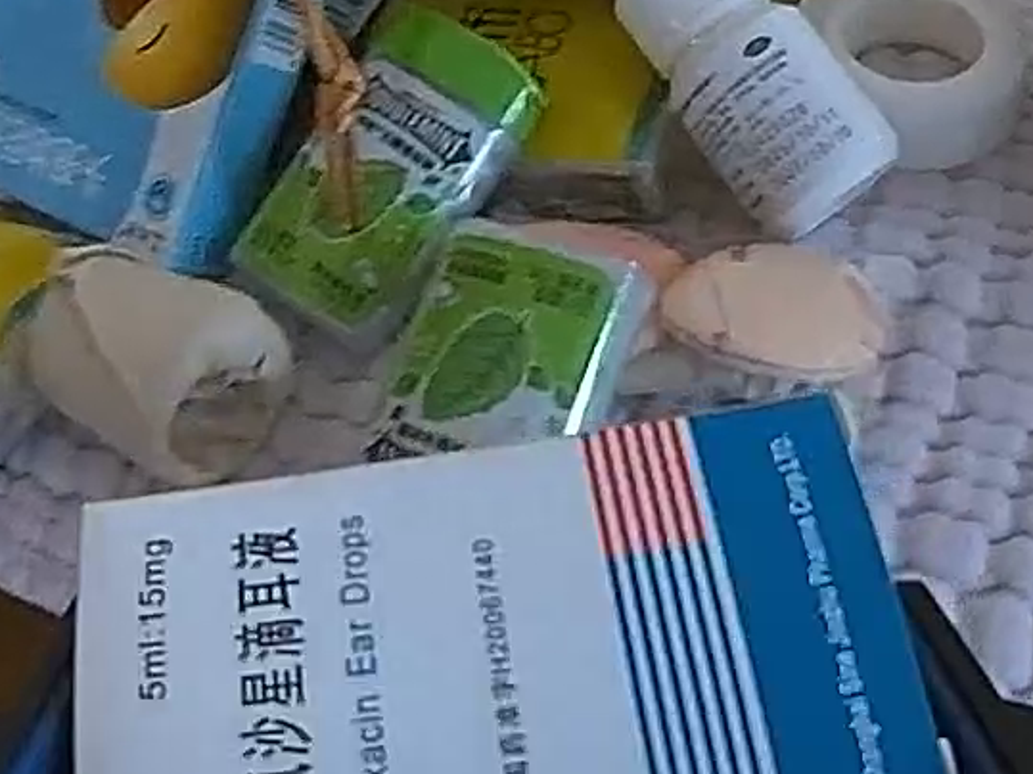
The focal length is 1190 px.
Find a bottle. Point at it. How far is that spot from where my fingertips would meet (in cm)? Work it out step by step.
Where the fingertips would meet: pixel (527, 643), depth ~ 12.9 cm
Bottle: pixel (784, 123), depth ~ 21.6 cm
Ahead = object depth - fingertip depth = 21.6 - 12.9 = 8.7 cm
Right of the fingertips ~ 4.9 cm
Down from the fingertips ~ -7.3 cm
Total distance = sqrt(ahead**2 + right**2 + down**2) = sqrt(8.7**2 + 4.9**2 + (-7.3)**2) = 12.4 cm
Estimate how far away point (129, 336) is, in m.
0.21
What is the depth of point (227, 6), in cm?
24.1
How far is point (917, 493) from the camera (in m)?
0.20
